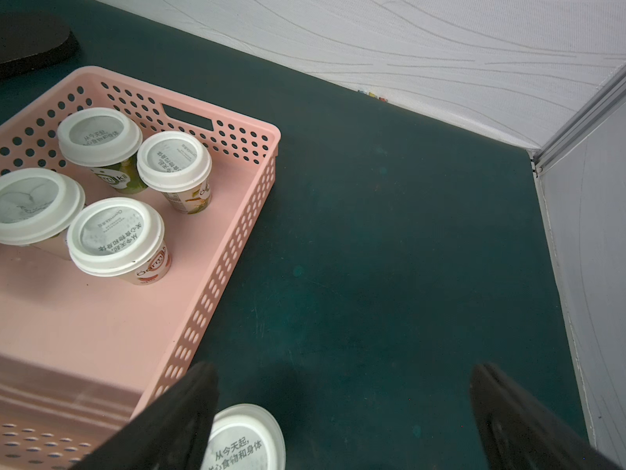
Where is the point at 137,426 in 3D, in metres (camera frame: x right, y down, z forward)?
(-0.043, 0.044, 0.070)

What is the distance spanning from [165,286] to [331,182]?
0.26 meters

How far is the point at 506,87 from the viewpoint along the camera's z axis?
1.506 feet

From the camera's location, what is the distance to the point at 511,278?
379 mm

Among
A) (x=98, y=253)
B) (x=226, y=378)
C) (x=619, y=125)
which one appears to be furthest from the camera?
(x=619, y=125)

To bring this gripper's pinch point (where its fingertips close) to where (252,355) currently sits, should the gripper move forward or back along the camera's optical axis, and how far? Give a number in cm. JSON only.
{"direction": "forward", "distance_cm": 20.4}

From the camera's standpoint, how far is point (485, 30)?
40.8cm

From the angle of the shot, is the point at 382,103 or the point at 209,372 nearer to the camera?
the point at 209,372

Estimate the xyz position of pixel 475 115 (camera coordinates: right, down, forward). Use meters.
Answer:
(0.339, -0.231, 0.512)

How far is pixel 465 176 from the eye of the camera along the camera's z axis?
1.544ft

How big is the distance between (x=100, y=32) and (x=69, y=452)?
0.63 meters

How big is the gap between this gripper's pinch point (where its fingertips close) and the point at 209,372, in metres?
0.05

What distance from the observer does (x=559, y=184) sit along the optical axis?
471mm

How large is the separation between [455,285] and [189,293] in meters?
0.35

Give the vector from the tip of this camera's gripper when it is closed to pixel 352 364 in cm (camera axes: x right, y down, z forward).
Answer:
(3.7, 9.0, 20.9)

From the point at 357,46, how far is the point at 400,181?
257mm

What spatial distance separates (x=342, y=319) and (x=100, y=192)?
34.8cm

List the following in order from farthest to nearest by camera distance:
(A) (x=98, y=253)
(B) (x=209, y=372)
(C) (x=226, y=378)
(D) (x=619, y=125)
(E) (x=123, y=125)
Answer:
(D) (x=619, y=125) > (E) (x=123, y=125) > (C) (x=226, y=378) > (A) (x=98, y=253) > (B) (x=209, y=372)

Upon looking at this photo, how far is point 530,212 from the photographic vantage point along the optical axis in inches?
17.57

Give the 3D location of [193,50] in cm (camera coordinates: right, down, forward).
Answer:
(-23.4, -34.2, 54.3)

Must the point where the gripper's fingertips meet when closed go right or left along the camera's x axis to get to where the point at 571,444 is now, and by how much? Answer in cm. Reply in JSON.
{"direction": "right", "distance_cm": 4.9}

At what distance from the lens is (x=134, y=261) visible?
0.859ft

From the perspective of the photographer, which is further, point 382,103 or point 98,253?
point 382,103

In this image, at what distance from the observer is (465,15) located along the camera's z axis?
402mm

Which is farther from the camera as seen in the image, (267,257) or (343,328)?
(267,257)

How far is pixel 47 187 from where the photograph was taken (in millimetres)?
280

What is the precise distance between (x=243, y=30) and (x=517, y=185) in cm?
61.1
